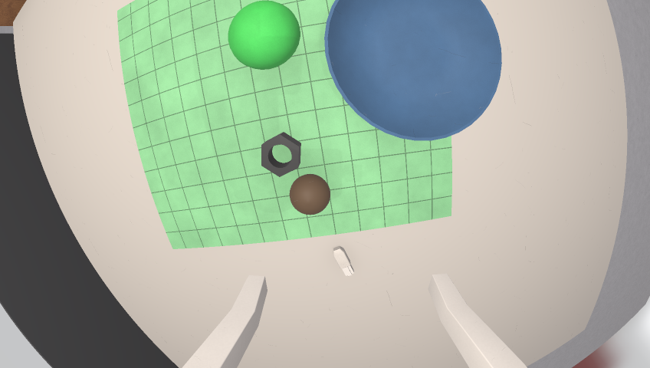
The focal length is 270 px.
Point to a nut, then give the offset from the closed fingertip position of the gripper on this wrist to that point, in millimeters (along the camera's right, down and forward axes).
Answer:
(275, 164), offset (-63, -66, 165)

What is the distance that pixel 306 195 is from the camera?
0.847 feet

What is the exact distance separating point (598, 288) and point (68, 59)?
1.160 m

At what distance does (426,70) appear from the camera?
250 mm

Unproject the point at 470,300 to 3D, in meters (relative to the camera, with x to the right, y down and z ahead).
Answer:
(0.234, 0.187, 0.360)

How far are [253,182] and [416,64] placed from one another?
22.1 centimetres

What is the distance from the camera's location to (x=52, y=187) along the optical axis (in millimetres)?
314

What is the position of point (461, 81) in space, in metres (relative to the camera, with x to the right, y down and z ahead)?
(0.144, -0.108, 0.245)

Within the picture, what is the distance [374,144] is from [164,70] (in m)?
0.258

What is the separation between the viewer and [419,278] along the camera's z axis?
344mm

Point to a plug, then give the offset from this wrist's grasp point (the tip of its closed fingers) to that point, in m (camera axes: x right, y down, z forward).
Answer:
(343,261), offset (0.011, 0.050, 0.208)

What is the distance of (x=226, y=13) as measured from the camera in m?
0.236

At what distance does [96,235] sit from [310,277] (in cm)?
37.8

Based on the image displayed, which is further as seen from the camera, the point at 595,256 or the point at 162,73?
the point at 595,256

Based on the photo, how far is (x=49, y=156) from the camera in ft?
0.963

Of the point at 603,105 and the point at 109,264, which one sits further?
the point at 109,264

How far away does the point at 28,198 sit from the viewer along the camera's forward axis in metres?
0.287

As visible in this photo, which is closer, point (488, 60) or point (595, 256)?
point (488, 60)

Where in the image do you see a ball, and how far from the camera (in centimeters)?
(310,194), 25.8 centimeters

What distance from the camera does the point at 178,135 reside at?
28.2 centimetres

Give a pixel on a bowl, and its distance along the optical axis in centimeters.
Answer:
[414,63], 24.8 centimeters
